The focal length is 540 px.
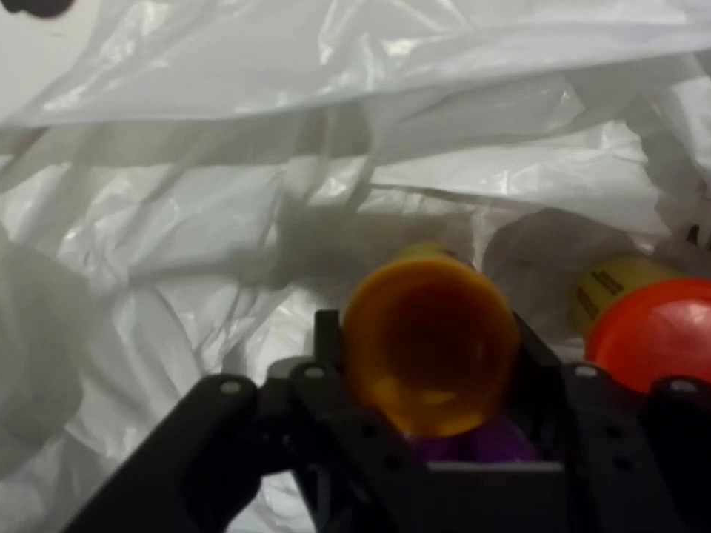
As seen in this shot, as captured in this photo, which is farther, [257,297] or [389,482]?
[257,297]

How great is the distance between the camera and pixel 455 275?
0.153 metres

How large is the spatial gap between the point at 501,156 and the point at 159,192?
0.111 metres

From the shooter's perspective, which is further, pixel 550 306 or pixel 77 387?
pixel 550 306

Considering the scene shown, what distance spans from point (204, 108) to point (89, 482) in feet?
0.451

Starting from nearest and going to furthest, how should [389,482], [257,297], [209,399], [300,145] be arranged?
[389,482]
[209,399]
[300,145]
[257,297]

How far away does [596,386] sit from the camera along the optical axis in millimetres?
123

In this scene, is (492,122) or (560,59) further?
(492,122)

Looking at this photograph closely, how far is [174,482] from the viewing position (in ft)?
0.285

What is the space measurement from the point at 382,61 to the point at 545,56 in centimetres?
3.4

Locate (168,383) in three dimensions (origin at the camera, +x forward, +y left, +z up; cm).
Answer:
(19.2, 6.8, -4.3)

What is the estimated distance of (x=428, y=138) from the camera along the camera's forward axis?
184 mm

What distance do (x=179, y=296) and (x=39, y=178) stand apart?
59mm

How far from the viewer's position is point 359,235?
0.206 metres

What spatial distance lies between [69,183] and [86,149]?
0.012m

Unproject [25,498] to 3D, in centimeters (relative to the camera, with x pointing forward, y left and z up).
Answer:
(15.7, 9.9, -7.0)

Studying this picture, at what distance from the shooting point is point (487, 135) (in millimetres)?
180

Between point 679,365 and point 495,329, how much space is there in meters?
0.060

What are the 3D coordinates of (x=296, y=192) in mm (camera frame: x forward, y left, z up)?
(173, 19, 24)

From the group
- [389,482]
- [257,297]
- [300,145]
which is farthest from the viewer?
[257,297]

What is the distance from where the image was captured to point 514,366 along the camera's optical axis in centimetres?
14.8

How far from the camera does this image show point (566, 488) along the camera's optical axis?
9.4cm

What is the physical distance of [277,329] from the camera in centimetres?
22.9
